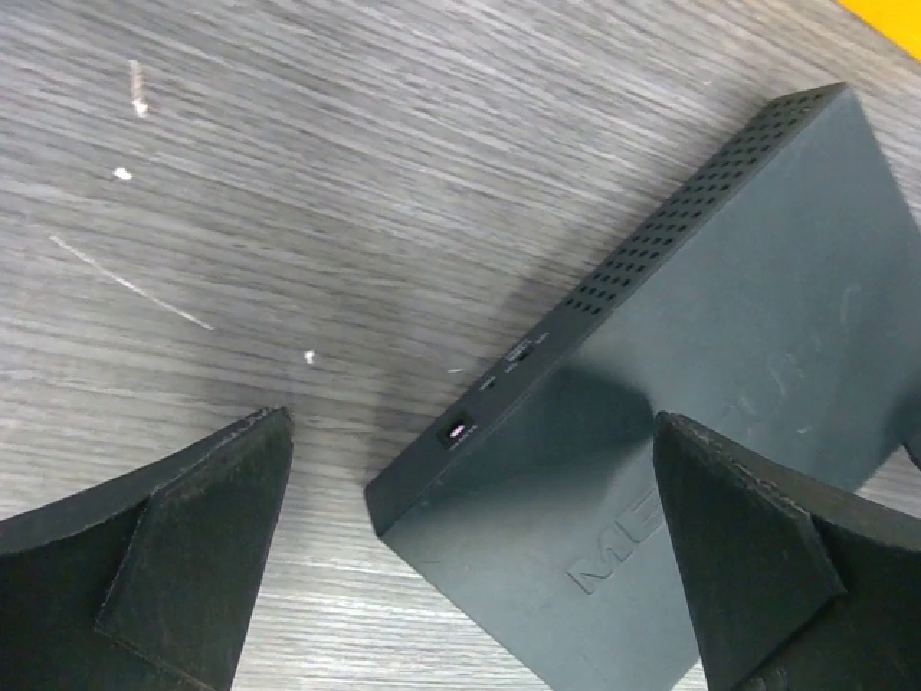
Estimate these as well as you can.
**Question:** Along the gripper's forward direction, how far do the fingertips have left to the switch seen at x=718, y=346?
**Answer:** 1.8 cm

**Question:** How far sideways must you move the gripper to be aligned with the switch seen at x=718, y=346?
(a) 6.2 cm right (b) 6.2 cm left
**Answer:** a

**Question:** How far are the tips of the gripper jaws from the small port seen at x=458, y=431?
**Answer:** 0.3 cm

